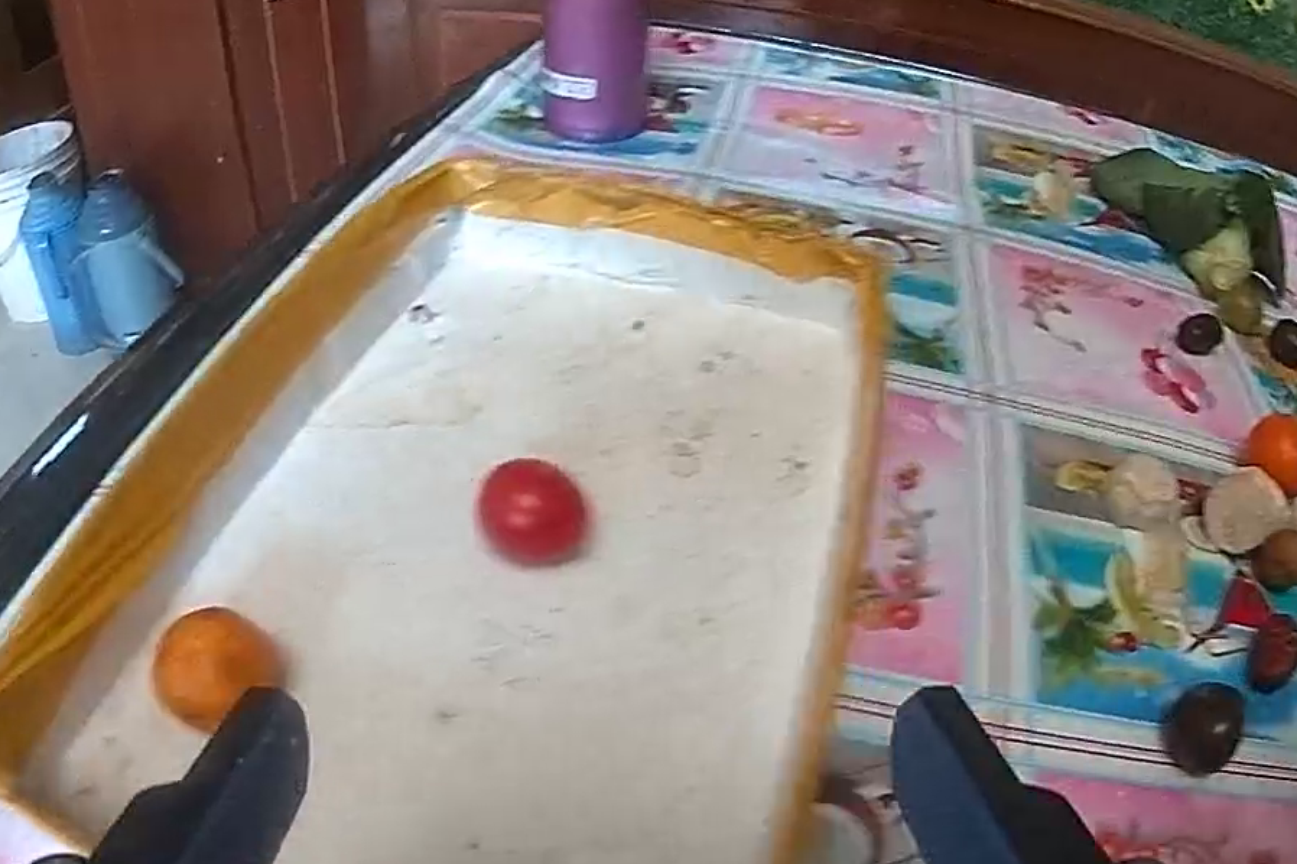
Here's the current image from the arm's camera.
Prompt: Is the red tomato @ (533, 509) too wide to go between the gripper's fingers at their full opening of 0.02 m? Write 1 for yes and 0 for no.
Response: 1

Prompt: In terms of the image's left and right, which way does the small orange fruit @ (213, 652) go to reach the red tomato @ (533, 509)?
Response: Right.

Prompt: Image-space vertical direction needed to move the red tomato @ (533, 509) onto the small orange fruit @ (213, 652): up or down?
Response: Down.

